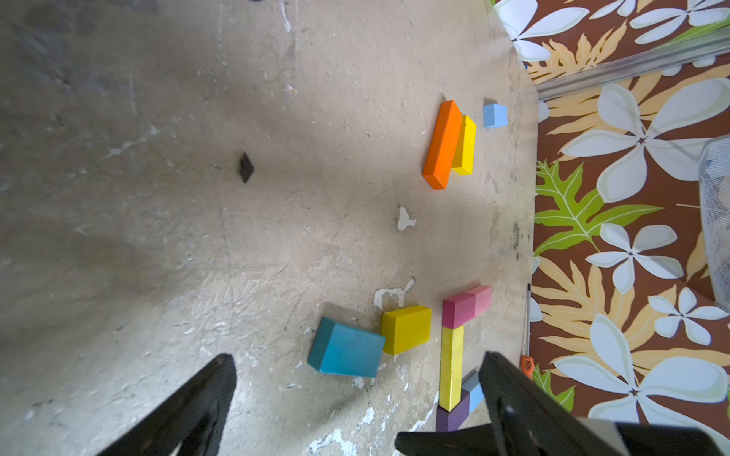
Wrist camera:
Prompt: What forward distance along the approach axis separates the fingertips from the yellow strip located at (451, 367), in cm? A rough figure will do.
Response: 13

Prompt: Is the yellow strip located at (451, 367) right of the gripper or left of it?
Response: right

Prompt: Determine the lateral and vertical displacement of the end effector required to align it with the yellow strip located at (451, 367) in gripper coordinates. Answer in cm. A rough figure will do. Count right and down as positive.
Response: 10, 19

